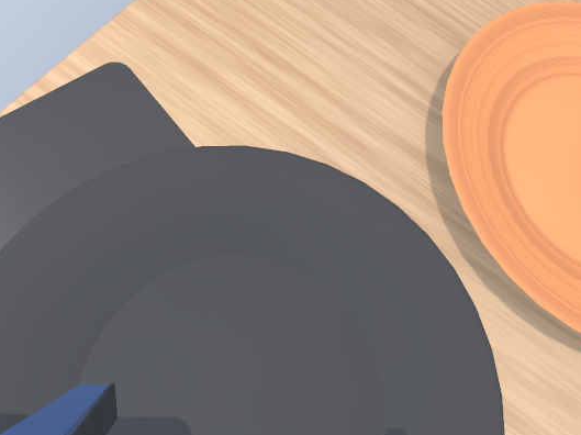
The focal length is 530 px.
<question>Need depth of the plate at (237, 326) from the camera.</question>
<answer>~23.5 centimeters.</answer>
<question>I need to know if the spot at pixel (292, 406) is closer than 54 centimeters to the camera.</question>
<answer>Yes.</answer>
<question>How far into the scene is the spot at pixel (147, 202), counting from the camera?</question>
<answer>~23.6 centimeters.</answer>
